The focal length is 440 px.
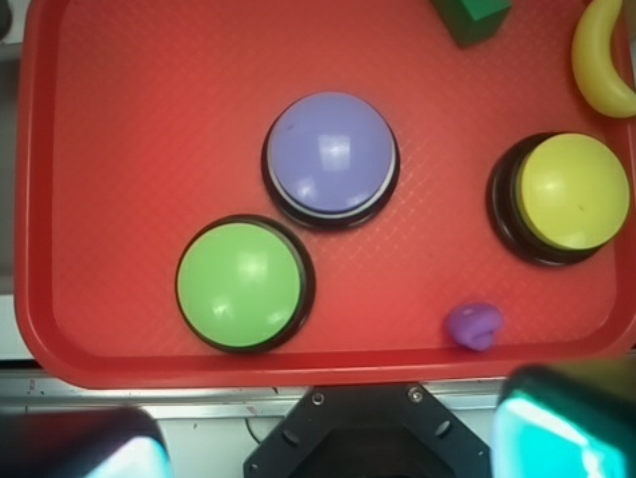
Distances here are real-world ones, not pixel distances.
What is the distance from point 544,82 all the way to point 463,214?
0.354 ft

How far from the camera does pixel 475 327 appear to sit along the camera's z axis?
246 millimetres

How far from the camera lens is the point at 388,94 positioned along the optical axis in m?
0.29

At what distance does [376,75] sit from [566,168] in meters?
0.13

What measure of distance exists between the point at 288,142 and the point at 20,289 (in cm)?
18.2

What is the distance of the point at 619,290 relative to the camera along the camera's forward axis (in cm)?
27.2

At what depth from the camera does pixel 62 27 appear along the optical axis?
0.29 metres

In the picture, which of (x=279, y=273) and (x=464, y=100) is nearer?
(x=279, y=273)

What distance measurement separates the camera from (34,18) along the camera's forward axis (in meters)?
0.28

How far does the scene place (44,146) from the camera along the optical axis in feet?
0.92

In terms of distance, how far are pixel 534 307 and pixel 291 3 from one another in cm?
25.4

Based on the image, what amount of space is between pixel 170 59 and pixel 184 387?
0.21 metres

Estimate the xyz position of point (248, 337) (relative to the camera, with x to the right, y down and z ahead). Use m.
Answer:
(-0.038, 0.054, 0.240)

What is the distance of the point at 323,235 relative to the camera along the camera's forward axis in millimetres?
277

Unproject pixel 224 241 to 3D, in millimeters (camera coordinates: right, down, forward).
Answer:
(-52, 1, 246)

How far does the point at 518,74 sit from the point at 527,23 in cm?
3.8

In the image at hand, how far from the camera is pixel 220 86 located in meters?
0.29

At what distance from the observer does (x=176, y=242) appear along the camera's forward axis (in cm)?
27.7

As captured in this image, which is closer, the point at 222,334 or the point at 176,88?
the point at 222,334

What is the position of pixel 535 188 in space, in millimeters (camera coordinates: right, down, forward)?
(123, -29, 245)
